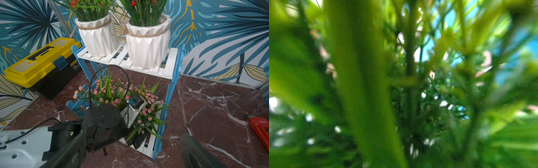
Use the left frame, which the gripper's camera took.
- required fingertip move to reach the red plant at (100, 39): left by 3.1 inches, up by 2.9 inches, forward by 7.1 inches
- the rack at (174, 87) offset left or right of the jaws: right by 3.7 inches
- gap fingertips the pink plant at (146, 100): 7.5 inches
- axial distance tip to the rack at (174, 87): 5.0 inches
